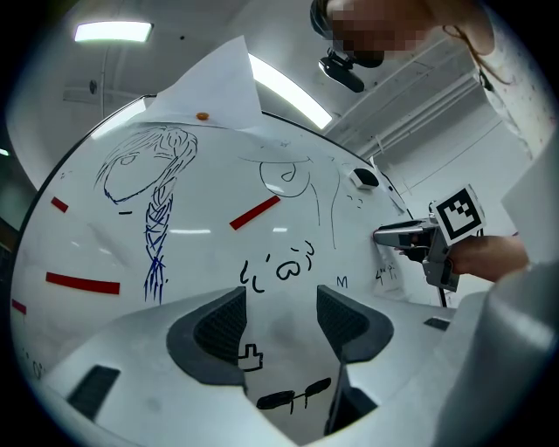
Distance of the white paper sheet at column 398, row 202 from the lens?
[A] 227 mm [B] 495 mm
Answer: [B]
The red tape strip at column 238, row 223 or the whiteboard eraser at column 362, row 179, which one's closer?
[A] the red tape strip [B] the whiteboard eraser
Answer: [A]
